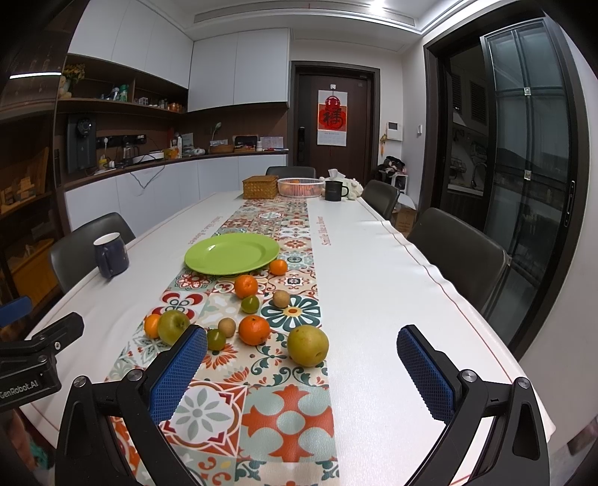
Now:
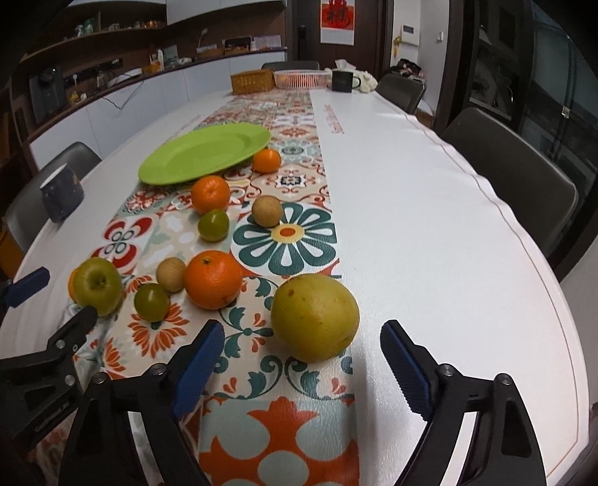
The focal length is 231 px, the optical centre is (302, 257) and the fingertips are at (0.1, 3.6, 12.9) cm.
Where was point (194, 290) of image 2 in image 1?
[245, 334]
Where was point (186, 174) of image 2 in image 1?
[223, 270]
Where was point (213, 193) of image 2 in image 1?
[249, 285]
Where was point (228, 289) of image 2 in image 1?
[264, 334]
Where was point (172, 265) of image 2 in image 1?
[229, 322]
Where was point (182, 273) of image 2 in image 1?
[234, 326]
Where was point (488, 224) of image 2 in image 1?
[429, 299]
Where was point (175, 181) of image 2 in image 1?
[215, 273]
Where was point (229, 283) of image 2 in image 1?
[264, 331]
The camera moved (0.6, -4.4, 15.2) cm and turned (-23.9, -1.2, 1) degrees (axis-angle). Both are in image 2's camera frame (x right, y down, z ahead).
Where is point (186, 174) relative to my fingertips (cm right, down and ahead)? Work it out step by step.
In image 1: (223, 270)
Lens distortion: too large to triangulate
Depth by eye ≈ 26.8 cm
Right of the camera ≈ -15.6 cm
Down from the camera ≈ -11.2 cm
Offset = (right, down, depth) - fingertips = (-15.6, -11.2, 26.8) - (0.1, 3.6, 12.9) = (-15.7, -14.8, 13.9) cm
Would closing now pinch that exact spot? no
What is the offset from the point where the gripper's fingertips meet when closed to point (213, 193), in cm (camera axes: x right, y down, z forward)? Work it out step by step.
In image 1: (249, 285)
Lens distortion: too large to triangulate
Depth by eye ≈ 19.9 cm
Right of the camera ≈ -8.3 cm
Down from the camera ≈ -6.0 cm
Offset = (right, down, depth) - fingertips = (-8.3, -6.0, 19.9) - (0.1, 3.6, 12.9) = (-8.4, -9.6, 7.0) cm
Would closing now pinch that exact spot? no
